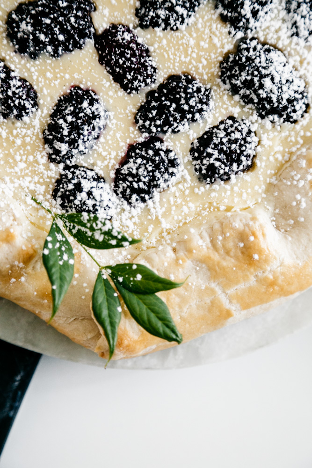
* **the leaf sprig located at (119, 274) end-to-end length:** 6.2 centimeters
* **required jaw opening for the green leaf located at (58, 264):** 0.9 centimeters
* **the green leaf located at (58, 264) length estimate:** 3.0 centimeters
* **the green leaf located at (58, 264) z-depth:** 16.4 centimeters
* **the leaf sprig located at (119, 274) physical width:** 3.6 centimeters
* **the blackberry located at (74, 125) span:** 2.7 centimeters
